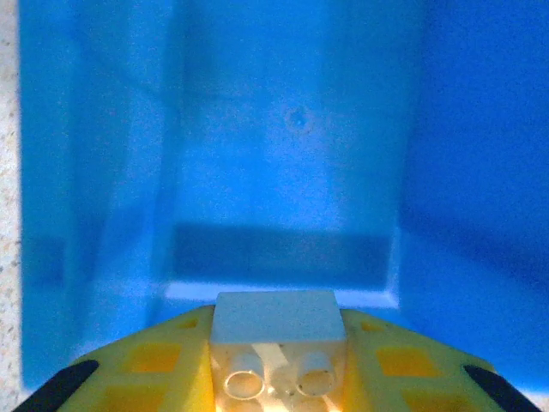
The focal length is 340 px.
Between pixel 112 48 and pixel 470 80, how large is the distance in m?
0.136

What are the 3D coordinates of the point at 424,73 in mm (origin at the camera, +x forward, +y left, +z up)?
(174, -79, 70)

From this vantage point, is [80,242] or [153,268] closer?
[80,242]

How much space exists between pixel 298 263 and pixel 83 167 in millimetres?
134

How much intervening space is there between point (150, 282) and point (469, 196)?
0.463 ft

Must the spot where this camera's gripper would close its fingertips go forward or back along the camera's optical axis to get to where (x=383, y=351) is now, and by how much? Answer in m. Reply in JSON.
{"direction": "back", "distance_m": 0.025}

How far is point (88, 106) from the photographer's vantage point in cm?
7.8

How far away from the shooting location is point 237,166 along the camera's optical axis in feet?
0.587

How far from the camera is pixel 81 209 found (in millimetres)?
78

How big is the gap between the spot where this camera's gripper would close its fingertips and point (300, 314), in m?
0.016

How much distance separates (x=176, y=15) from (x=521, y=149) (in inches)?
6.00

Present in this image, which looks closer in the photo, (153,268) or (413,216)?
(153,268)

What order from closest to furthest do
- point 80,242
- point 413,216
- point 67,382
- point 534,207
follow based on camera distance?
point 67,382
point 80,242
point 534,207
point 413,216

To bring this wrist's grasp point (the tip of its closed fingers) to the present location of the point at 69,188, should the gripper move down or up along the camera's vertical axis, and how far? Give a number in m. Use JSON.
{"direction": "up", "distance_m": 0.038}

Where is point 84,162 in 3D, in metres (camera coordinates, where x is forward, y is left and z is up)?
(0.078, 0.045, 0.010)

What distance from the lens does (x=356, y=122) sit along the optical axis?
18.2 cm

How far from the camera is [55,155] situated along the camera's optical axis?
68 millimetres

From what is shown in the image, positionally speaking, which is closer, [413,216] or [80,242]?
[80,242]

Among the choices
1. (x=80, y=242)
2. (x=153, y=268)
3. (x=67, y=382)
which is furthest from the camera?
(x=153, y=268)

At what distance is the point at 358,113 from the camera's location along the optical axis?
182 mm

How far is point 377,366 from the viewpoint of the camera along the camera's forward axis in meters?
0.062

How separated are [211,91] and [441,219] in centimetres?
12.8

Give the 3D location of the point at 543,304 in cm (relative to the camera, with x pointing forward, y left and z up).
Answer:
(10.1, -8.2, -3.0)

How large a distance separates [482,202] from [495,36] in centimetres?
6.4

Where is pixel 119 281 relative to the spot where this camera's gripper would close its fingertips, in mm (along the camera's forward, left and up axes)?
(15, 52, 9)

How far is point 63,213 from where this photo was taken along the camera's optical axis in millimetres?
71

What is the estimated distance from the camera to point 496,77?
0.126 meters
